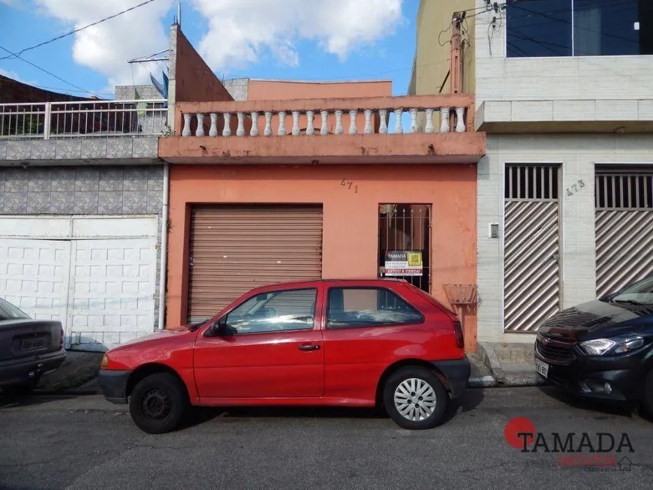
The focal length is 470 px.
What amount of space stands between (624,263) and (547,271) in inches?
49.7

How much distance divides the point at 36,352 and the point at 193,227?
11.7ft

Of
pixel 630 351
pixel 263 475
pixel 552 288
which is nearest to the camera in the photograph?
pixel 263 475

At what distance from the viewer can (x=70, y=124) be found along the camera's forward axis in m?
9.32

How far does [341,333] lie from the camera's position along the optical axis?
482 cm

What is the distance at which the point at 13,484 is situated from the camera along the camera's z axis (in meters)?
3.82

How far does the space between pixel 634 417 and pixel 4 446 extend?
657cm

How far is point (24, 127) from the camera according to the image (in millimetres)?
9398

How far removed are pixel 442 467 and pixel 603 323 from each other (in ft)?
8.23

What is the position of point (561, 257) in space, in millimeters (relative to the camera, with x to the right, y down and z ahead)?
(4027, 219, 8039)

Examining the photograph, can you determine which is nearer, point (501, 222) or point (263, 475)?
point (263, 475)

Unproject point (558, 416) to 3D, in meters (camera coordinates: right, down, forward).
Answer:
(2.56, 1.89, 5.18)

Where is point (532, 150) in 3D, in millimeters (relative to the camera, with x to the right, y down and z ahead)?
(3603, -1654, 8188)

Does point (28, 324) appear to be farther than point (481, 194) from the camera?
No

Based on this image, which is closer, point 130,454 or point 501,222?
point 130,454

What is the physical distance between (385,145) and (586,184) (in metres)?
3.51

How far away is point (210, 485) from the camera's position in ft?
12.1

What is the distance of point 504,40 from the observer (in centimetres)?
823

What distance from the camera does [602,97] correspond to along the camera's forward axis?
315 inches

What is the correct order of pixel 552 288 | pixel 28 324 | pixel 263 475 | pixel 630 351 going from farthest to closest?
pixel 552 288 > pixel 28 324 > pixel 630 351 > pixel 263 475

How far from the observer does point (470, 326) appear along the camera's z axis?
8.17 m

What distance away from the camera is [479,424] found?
5.00 metres

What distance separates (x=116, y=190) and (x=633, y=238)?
943 centimetres
